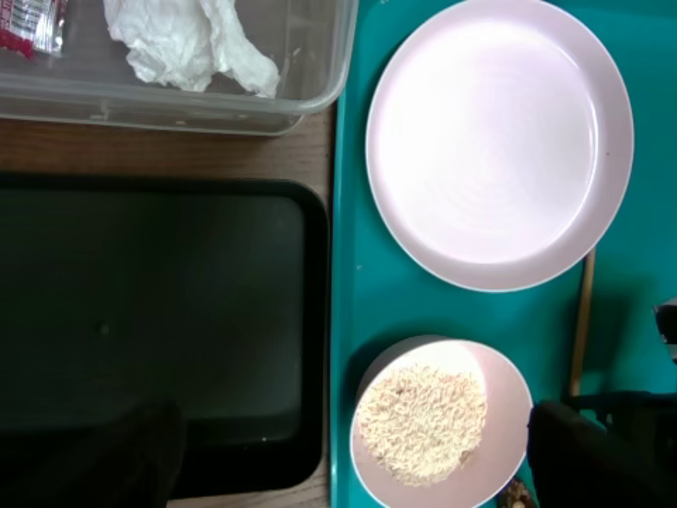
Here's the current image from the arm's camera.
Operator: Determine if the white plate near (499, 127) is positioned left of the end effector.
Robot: no
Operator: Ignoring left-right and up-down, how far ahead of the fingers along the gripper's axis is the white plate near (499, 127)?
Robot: 9.6 inches
